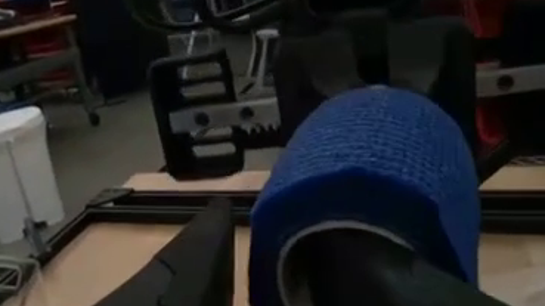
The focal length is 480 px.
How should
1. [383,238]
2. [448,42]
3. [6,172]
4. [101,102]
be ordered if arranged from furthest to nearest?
[101,102] > [6,172] > [448,42] > [383,238]

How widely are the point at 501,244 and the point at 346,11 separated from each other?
1.483 ft

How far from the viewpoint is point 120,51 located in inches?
183.24

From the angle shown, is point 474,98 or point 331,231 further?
point 474,98

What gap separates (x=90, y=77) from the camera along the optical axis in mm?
4493

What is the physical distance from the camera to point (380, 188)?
8.7cm

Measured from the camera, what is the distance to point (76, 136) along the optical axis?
3.932 meters

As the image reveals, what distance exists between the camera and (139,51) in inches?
189.53

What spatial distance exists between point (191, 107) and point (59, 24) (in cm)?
415.1

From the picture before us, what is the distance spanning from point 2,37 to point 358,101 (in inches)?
144.46

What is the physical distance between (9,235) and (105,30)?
8.734 ft

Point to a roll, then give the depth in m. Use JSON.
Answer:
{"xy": [367, 209], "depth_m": 0.088}

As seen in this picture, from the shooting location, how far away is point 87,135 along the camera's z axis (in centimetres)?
393.4

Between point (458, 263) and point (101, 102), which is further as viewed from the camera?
point (101, 102)

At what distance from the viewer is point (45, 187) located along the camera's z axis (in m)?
2.444

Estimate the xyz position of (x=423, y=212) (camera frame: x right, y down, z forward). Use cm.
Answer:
(2.6, 1.0, 8.6)

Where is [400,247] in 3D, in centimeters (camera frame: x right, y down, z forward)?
(2.1, 1.6, 8.2)

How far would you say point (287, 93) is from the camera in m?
0.185
